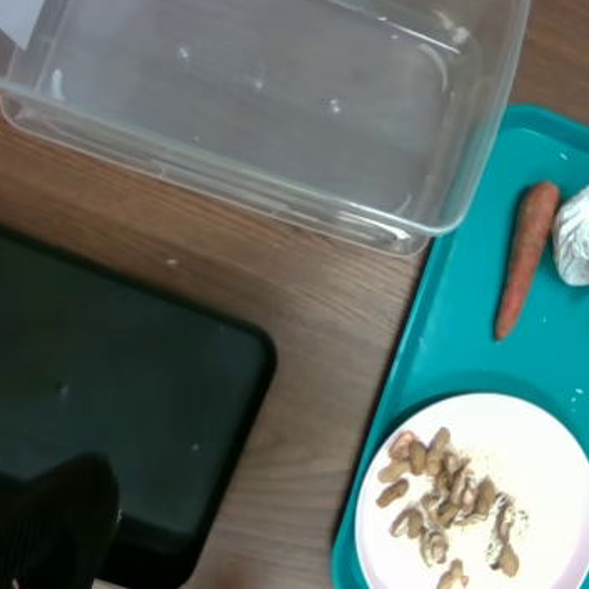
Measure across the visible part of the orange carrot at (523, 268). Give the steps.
Real span ~ 12.1 cm
Endpoints: (506, 336), (545, 183)
Span in pixels = sqrt((545 - 506)**2 + (336 - 183)**2) = 158 px
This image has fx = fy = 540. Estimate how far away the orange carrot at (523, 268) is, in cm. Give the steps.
Depth = focal length * real span / span in pixels = 540 * 12.1 / 158 = 41.4 cm
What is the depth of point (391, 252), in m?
0.413
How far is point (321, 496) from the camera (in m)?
0.404
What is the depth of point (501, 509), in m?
0.409
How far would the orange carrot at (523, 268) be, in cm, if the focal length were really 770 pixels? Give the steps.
Depth = focal length * real span / span in pixels = 770 * 12.1 / 158 = 59.0 cm
